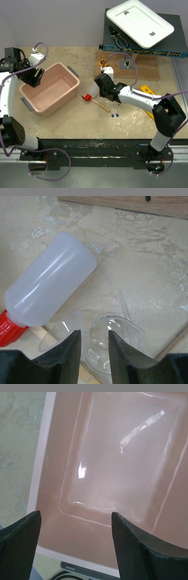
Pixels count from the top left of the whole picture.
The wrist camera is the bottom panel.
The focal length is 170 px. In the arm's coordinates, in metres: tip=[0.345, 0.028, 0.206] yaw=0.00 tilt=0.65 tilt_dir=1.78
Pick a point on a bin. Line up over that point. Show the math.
Bin: pixel (41, 450)
Spot straight below the gripper: (95, 479)
Offset right in the image ≈ -0.053 m
Offset up in the image ≈ 0.055 m
Image right, in the arm's axes = (cos(yaw), sin(yaw)) = (cos(0.00), sin(0.00)) = (1.000, 0.000)
Image up, in the arm's axes = (-sin(yaw), cos(yaw)) = (0.000, 1.000)
Move = offset right · image right + offset up · image up = -0.053 · (1.000, 0.000) + 0.055 · (0.000, 1.000) = (-0.053, 0.055) m
New position = tip + move = (0.345, 0.028) + (-0.053, 0.055) = (0.292, 0.083) m
Length of the move = √((-0.053)² + 0.055²) = 0.076 m
Already lined up (within 0.02 m)? 0.076 ≥ 0.02, so no
